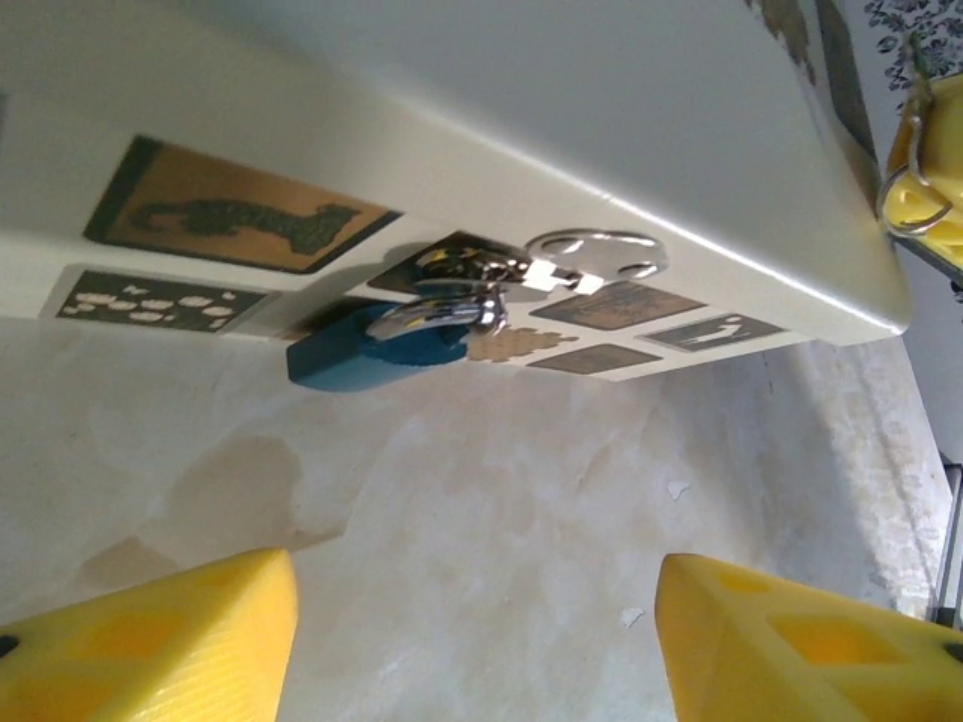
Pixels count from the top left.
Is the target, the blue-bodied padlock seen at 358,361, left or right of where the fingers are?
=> Left
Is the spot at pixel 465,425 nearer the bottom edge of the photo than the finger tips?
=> No
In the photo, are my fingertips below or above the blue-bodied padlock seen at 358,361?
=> Below
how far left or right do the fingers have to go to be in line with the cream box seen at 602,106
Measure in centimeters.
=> Right: 1.3 centimeters
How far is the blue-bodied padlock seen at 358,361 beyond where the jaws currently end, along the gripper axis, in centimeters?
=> 2.3 centimeters
